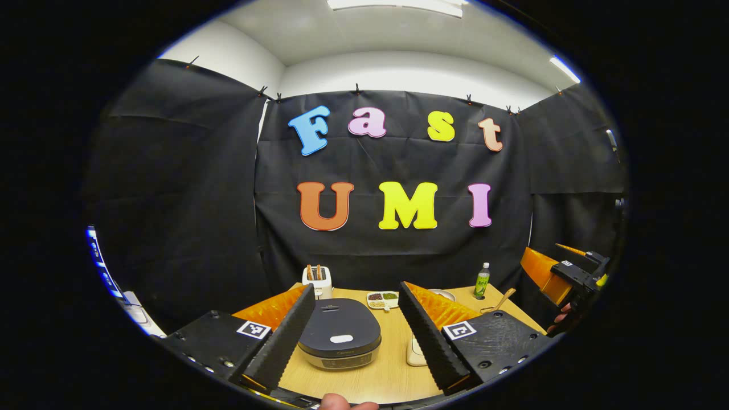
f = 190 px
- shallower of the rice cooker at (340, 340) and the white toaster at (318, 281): the rice cooker
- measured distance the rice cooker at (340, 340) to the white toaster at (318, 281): 380 millimeters
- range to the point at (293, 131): 934 millimeters
